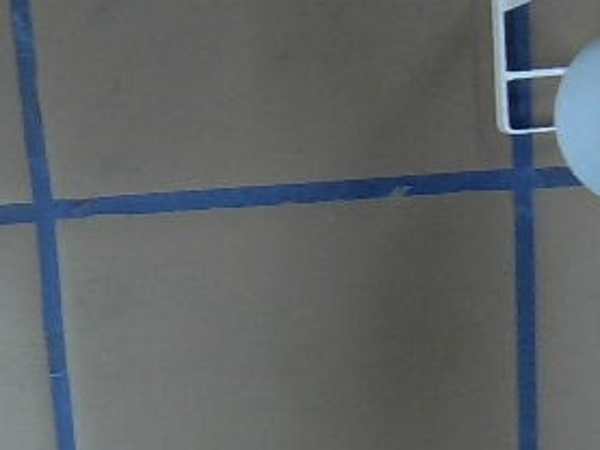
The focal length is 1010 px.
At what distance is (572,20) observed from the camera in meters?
0.507

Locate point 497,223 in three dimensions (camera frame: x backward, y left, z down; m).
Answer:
(-0.514, -0.097, 0.000)

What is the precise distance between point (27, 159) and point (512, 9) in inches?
9.68

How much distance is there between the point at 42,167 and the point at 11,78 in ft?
0.150

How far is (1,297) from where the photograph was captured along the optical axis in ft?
1.650

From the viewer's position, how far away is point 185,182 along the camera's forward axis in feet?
1.652

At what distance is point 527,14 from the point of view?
19.88 inches

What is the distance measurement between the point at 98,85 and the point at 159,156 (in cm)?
4.6

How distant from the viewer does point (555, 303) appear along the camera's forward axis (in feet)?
1.706

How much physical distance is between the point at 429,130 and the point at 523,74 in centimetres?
4.9

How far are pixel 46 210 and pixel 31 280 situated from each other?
0.120 feet

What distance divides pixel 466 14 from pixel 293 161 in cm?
10.7

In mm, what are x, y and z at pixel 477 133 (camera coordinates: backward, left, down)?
(-510, -86, -44)

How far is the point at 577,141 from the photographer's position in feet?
1.368

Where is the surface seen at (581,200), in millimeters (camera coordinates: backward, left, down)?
(-516, -137, -11)

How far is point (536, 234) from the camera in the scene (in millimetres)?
516

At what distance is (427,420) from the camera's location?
0.521 meters

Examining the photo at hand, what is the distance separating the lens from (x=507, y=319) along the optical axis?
519mm
